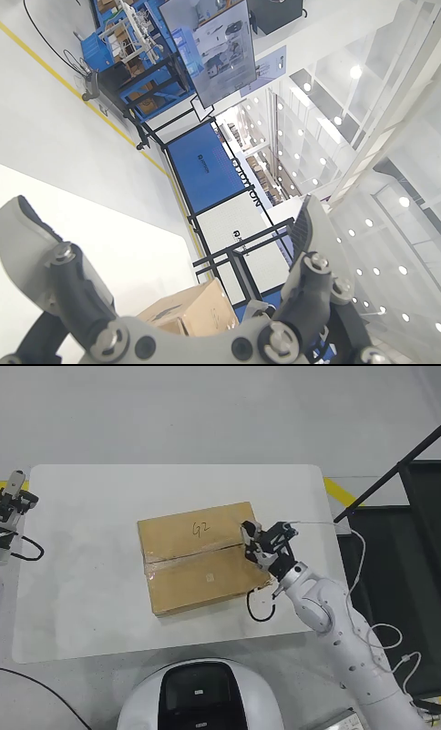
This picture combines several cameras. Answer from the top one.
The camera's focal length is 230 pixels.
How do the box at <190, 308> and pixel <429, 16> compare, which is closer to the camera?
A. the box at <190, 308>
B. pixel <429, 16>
A
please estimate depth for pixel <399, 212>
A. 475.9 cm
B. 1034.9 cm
A
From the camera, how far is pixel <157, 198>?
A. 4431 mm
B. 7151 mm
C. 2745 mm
C
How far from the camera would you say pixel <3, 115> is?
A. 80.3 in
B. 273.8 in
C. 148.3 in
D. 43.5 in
D
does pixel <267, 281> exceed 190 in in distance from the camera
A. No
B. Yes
A
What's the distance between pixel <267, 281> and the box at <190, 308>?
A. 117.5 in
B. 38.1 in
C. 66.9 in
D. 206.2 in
A
